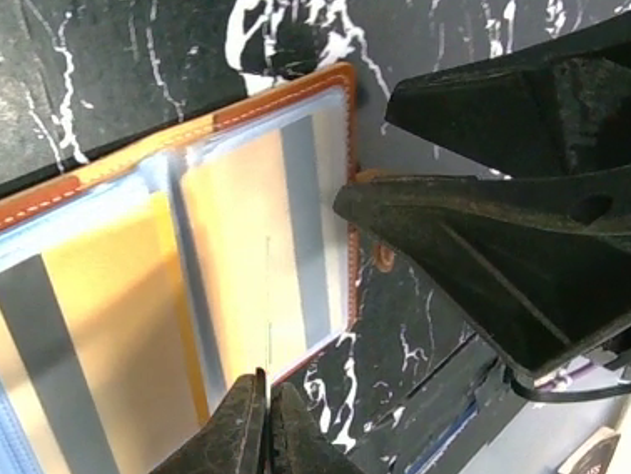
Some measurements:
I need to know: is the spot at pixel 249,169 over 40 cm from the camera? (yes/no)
No.
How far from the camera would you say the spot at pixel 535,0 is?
About 30.1 cm.
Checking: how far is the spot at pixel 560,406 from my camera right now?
About 60.6 cm.
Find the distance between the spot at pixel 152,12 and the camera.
About 15.8 cm.
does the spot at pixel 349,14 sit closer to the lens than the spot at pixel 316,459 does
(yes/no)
No.
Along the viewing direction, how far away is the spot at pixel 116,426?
About 17.7 cm.
